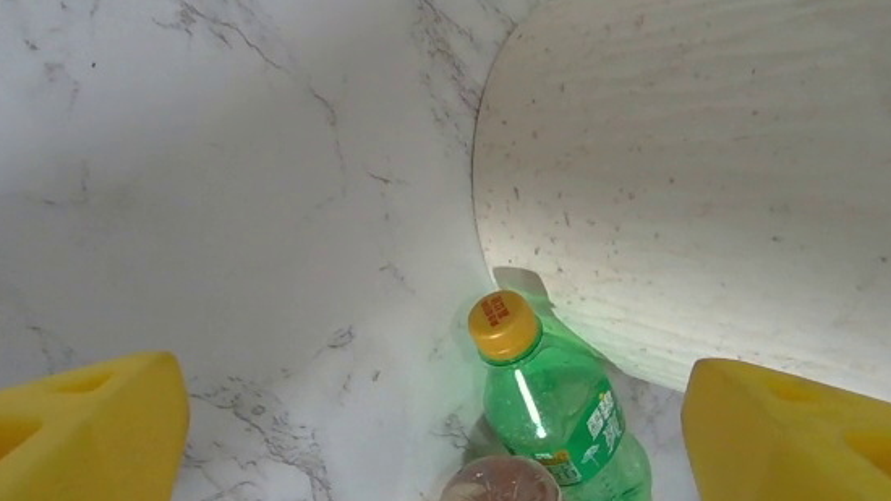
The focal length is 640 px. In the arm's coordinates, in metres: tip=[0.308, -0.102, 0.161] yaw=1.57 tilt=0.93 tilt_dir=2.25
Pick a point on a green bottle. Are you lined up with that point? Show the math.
Green bottle: at (561, 412)
Spot straight below the gripper: (94, 284)
Gap right in the image ≈ 0.186 m
Gap up in the image ≈ -0.071 m
Image right, in the arm's axes = (cos(yaw), sin(yaw)) = (cos(1.57), sin(1.57)) = (0.001, 1.000)
Image up, in the arm's axes = (-sin(yaw), cos(yaw)) = (-1.000, 0.001)
Move = gap right · image right + gap up · image up = 0.186 · (0.001, 1.000) + (-0.071) · (-1.000, 0.001) = (0.071, 0.186) m
New position = tip + move = (0.308, -0.102) + (0.071, 0.186) = (0.379, 0.084) m
Distance to move = √(0.071² + 0.186²) = 0.199 m
Lined up (within 0.02 m)? 0.199 ≥ 0.02, so no
